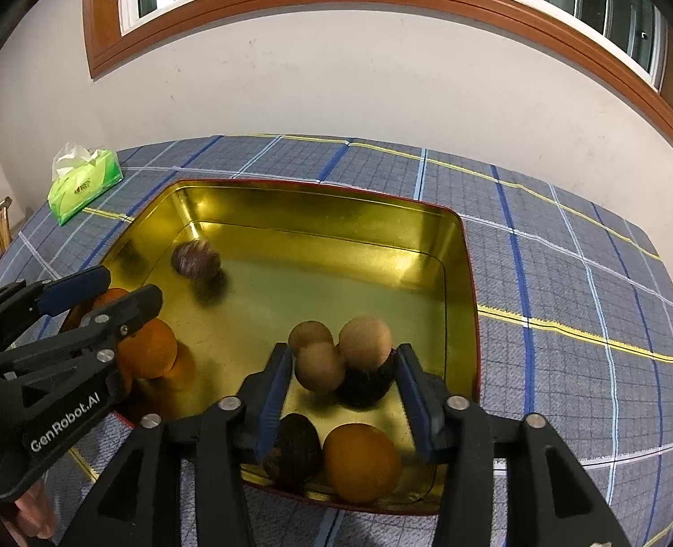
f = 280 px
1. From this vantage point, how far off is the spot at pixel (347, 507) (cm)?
roughly 7 cm
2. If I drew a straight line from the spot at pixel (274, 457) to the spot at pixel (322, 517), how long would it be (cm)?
roughly 5 cm
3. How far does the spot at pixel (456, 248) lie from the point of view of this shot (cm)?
roughly 17 cm
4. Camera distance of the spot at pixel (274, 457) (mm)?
roughly 98 mm
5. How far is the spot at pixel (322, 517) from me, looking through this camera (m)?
roughly 0.10 m
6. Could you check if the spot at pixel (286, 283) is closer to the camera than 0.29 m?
yes
